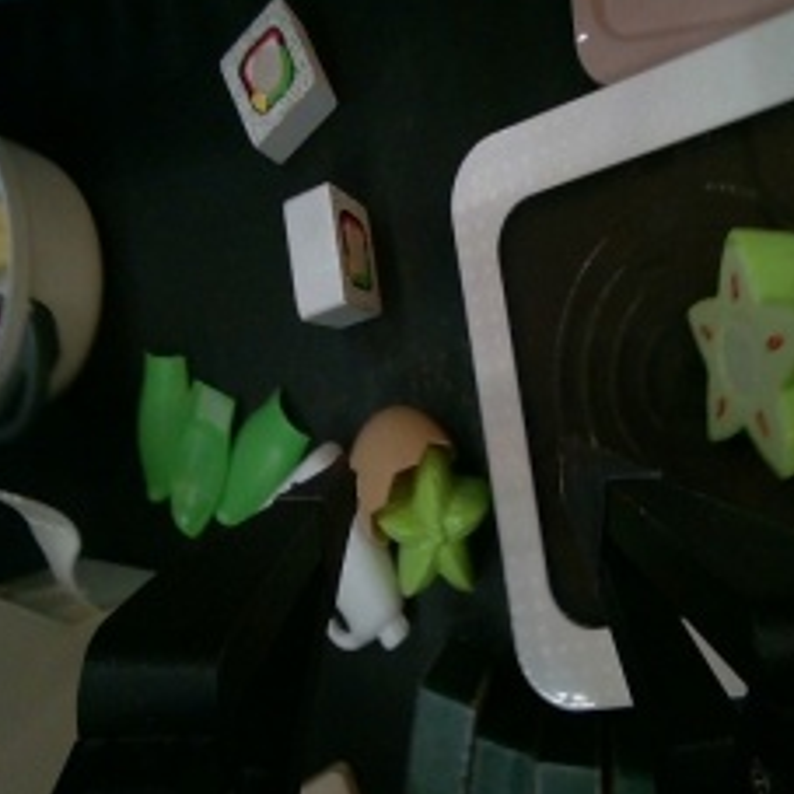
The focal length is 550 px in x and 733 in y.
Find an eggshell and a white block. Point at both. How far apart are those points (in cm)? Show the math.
Eggshell: at (390, 442), depth ≈ 20.7 cm
White block: at (278, 89), depth ≈ 22.7 cm
Gap across the image ≈ 11.9 cm
Depth gap = 22.7 - 20.7 = 2.0 cm
Distance = √(gap across the image² + depth gap²) = √(11.9² + 2.0²) = 12.1 cm
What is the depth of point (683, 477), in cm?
17.9
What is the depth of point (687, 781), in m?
0.097
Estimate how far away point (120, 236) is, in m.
0.276
